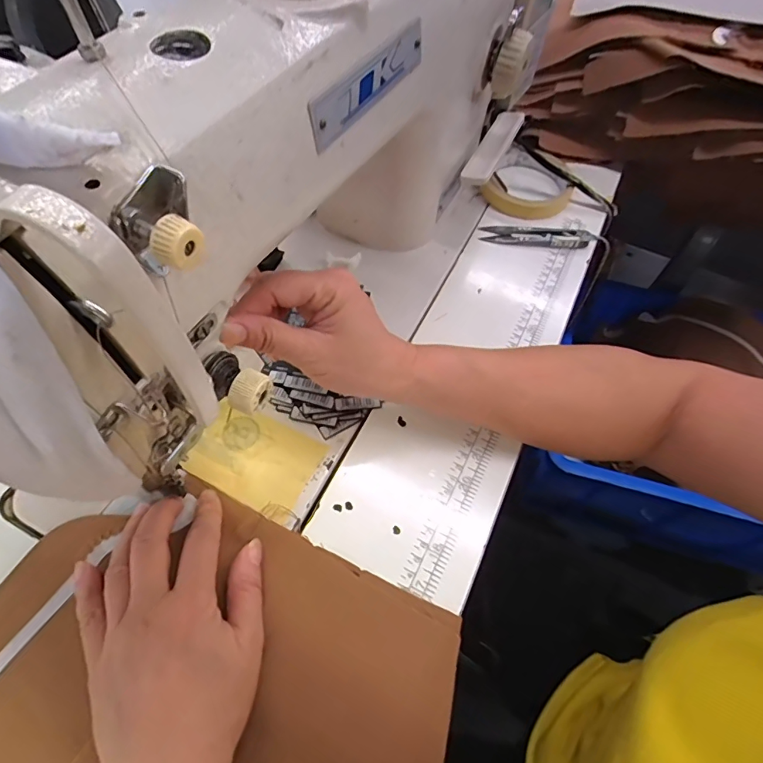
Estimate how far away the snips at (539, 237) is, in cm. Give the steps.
Opposite edges: (481, 232), (600, 239)
Physical size ~ 11.3 cm
Size in the image = sqrt((600 - 481)**2 + (239 - 232)**2) = 119 px
Focal length ~ 460 px
Distance = focal length * physical size / size in the image = 460 * 11.3 / 119 = 43.7 cm
